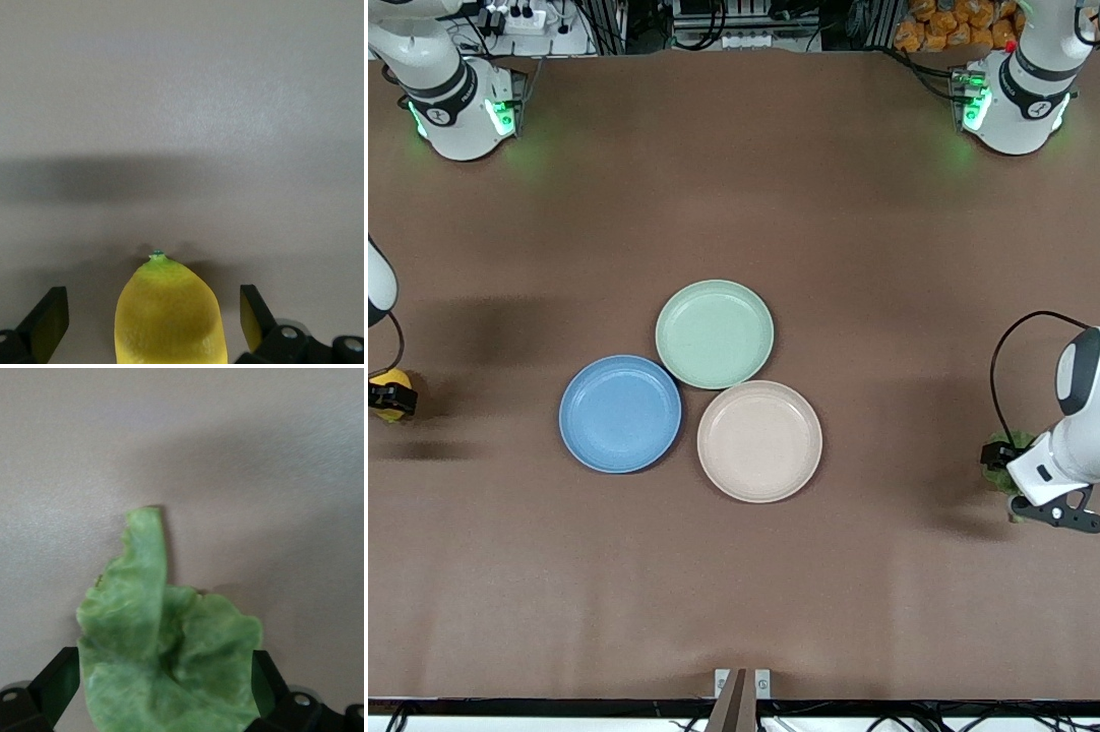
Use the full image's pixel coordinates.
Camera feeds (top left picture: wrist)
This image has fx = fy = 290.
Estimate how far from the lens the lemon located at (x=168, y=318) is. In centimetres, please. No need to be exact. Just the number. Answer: 14
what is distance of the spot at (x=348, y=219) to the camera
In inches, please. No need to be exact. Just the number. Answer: 7
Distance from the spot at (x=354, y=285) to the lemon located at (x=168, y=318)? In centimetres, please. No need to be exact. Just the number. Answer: 13
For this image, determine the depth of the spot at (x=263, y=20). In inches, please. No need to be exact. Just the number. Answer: 7
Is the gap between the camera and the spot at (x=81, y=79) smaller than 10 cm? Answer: no
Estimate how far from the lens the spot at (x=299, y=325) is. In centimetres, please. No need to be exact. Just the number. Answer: 19
